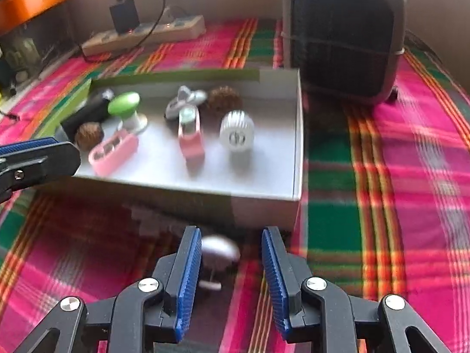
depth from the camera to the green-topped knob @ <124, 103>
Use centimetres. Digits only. 22.9
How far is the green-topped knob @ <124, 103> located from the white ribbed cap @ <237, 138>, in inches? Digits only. 4.5
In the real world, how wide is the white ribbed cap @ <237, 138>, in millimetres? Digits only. 26
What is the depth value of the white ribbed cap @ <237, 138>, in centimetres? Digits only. 20.2
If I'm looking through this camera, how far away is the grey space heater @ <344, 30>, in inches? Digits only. 7.6
